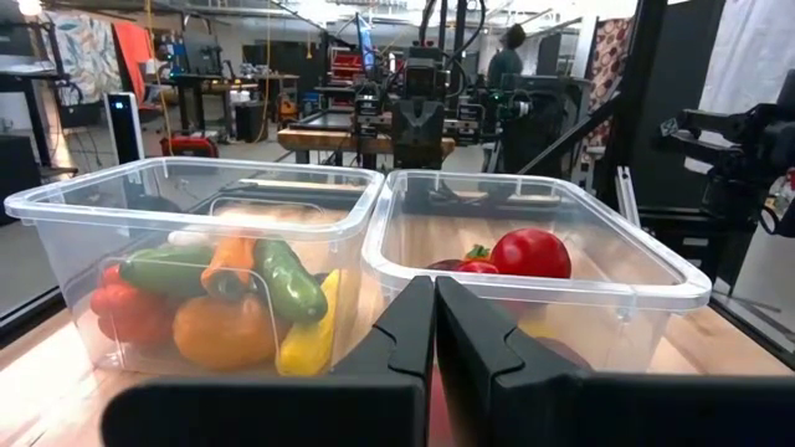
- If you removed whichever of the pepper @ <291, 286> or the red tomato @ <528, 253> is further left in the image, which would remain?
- The red tomato
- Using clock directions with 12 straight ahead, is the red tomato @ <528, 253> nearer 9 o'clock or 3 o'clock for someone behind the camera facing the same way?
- 3 o'clock
